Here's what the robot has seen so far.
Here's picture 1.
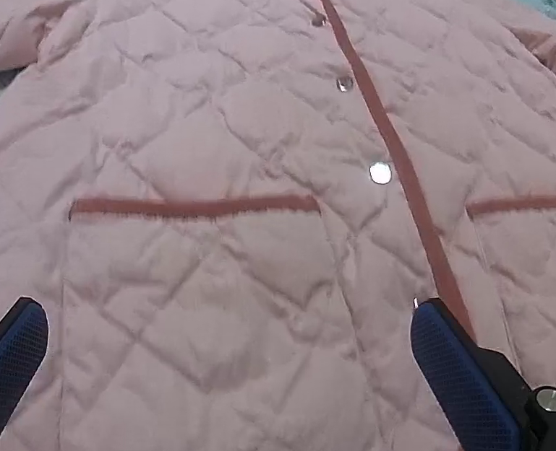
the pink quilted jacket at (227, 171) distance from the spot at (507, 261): 185 millimeters
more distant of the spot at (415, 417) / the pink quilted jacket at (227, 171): the pink quilted jacket at (227, 171)
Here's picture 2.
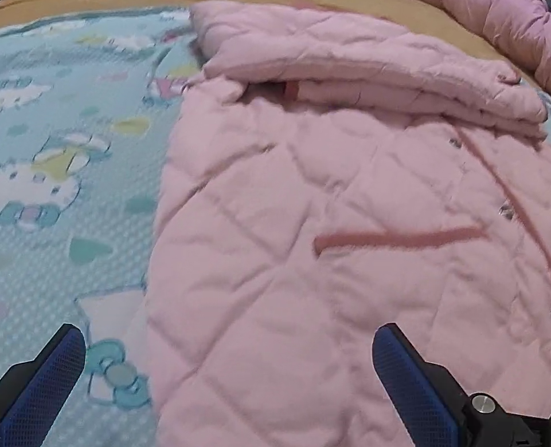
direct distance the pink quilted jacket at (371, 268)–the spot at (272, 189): 75 millimeters
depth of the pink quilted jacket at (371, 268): 185 millimeters
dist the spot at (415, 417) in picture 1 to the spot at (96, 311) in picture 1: 167 millimeters
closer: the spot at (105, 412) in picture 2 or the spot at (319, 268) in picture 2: the spot at (105, 412) in picture 2
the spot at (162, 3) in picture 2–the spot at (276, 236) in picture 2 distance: 595 millimeters
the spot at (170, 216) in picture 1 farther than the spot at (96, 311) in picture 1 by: 36 millimeters
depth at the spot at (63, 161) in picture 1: 251 millimeters
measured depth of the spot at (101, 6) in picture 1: 359 millimeters
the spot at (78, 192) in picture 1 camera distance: 239 millimeters
